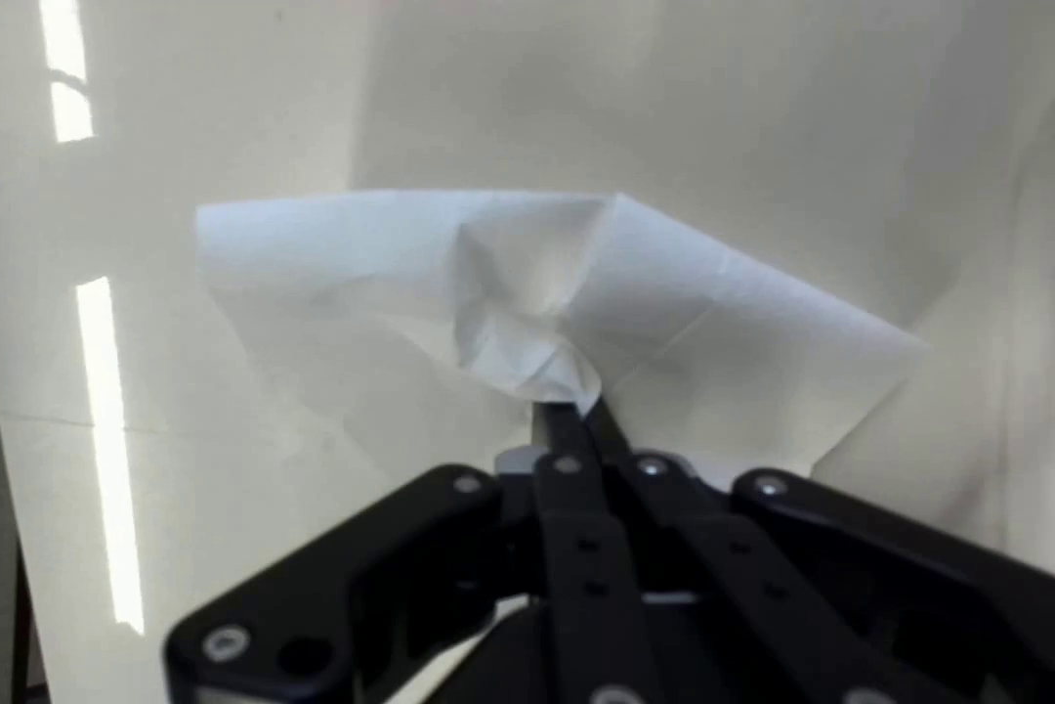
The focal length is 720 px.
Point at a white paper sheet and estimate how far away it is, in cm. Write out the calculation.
Pixel: (432, 306)
Opposite edges: (238, 332), (919, 342)
Size in pixels = √((919 - 238)² + (342 - 332)²) = 681 px
Actual size ≈ 16.5 cm
Distance from the camera = focal length × actual size / size in pixels = 720 × 16.5 / 681 = 17.4 cm
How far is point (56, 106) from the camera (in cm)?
15.8
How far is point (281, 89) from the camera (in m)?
0.15
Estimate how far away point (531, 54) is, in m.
0.15
